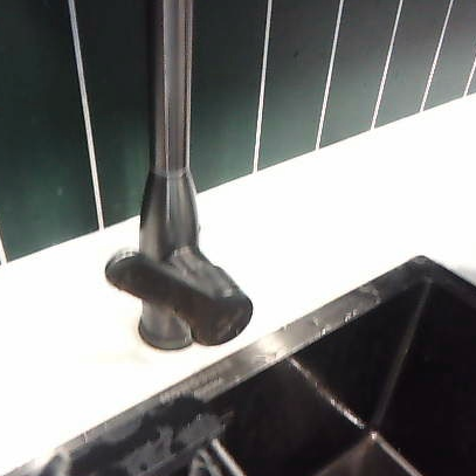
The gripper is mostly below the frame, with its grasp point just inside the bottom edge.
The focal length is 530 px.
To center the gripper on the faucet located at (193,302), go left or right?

Right.

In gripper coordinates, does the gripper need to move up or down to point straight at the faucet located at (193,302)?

Down.

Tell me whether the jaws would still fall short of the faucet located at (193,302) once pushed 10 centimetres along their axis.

Yes.

